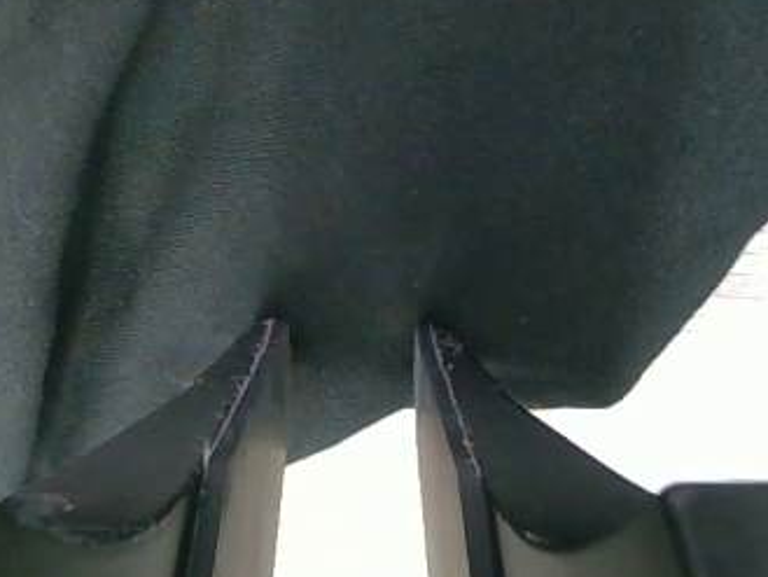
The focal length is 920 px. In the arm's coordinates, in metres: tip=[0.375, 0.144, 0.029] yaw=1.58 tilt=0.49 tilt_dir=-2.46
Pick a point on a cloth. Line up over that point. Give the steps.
Cloth: at (348, 3)
Spot straight below the gripper: (348, 340)
Gap right in the image ≈ 0.003 m
Gap up in the image ≈ 0.057 m
Image right, in the arm's axes = (cos(yaw), sin(yaw)) = (cos(1.58), sin(1.58)) = (-0.009, 1.000)
Image up, in the arm's axes = (-sin(yaw), cos(yaw)) = (-1.000, -0.009)
Move = gap right · image right + gap up · image up = 0.003 · (-0.009, 1.000) + 0.057 · (-1.000, -0.009) = (-0.057, 0.002) m
New position = tip + move = (0.375, 0.144) + (-0.057, 0.002) = (0.318, 0.146) m
Length of the move = √((-0.057)² + 0.002²) = 0.057 m
Lined up to begin with (within 0.02 m)? 0.057 ≥ 0.02, so no
